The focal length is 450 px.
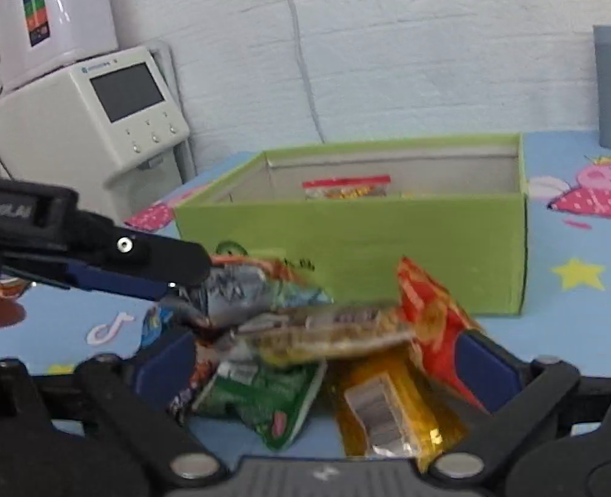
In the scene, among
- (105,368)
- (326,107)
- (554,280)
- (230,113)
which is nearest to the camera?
(105,368)

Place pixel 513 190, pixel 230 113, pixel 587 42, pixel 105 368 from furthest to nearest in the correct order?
pixel 230 113, pixel 587 42, pixel 513 190, pixel 105 368

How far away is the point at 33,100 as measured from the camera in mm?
756

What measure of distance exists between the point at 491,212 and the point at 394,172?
0.636 feet

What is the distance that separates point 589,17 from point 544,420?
74.3 centimetres

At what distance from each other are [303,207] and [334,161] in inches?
6.45

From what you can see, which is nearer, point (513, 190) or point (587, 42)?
point (513, 190)

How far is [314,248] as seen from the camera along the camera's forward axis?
33.2 cm

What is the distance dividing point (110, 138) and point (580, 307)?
2.465ft

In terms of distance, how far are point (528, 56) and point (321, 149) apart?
42.8 cm

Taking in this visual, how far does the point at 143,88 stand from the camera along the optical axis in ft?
2.710

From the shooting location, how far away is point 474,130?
2.359 feet

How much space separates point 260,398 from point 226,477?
7.57 inches

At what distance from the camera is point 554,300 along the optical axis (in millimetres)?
293

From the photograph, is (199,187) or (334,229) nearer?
(334,229)

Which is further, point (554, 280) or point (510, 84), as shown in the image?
point (510, 84)

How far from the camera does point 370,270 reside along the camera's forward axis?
32.1cm

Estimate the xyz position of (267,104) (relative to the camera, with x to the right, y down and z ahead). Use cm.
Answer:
(-7.5, -27.8, 84.7)

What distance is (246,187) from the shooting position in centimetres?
46.7

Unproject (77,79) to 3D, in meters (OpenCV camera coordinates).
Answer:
(-0.412, -0.295, 0.695)

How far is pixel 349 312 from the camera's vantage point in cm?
22.3

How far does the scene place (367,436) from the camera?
0.196 m

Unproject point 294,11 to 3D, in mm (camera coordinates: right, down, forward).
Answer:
(-24, -425, 737)
